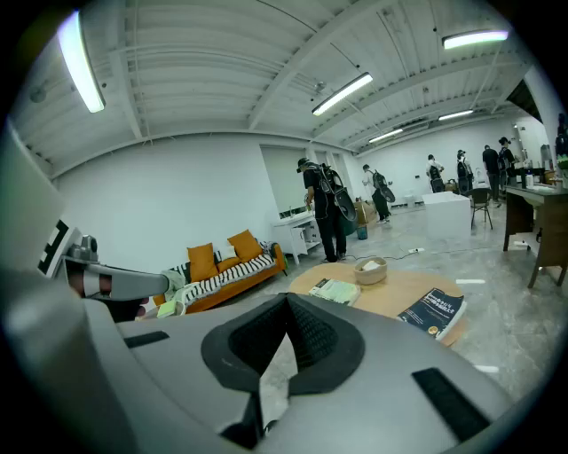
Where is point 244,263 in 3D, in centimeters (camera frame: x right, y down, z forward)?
(-65.5, 53.9, 189.5)

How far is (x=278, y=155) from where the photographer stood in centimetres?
301.9

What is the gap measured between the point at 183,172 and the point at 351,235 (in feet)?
11.824

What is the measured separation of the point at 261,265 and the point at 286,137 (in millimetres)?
3088

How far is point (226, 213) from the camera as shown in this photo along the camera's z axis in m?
2.129

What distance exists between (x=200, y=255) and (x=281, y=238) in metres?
1.390

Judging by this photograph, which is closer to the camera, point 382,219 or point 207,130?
point 207,130

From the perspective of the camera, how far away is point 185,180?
1.747 metres

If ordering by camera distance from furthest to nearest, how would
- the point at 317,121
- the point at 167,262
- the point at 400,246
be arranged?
the point at 317,121, the point at 400,246, the point at 167,262

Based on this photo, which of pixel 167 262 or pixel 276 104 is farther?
pixel 276 104

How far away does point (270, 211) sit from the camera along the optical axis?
264.0 centimetres

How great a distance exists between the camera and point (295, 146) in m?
3.294

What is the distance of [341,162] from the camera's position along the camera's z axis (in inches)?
181.20

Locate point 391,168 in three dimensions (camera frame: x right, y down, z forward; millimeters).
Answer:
(3960, -2290, 4185)

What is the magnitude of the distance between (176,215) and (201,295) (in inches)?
49.21

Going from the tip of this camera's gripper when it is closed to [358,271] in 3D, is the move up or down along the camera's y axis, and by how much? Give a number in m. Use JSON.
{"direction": "down", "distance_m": 0.197}

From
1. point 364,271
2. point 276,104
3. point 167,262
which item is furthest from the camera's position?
point 276,104

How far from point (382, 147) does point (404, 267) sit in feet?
16.827

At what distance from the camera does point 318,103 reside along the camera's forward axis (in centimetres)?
211.4

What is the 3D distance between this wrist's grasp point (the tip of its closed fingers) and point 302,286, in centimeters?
83.3

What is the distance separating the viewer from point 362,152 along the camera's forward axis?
4.756 meters

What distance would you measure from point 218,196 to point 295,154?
237.1cm

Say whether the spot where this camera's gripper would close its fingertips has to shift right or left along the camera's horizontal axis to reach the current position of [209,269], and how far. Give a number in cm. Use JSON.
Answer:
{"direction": "left", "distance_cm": 108.2}

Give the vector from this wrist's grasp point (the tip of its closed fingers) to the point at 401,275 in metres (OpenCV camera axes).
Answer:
(0.653, 0.223, 0.507)

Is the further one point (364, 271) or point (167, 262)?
point (167, 262)

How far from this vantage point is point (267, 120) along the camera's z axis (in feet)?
7.732

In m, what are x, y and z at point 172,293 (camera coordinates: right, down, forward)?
(-1.370, 0.787, 1.195)
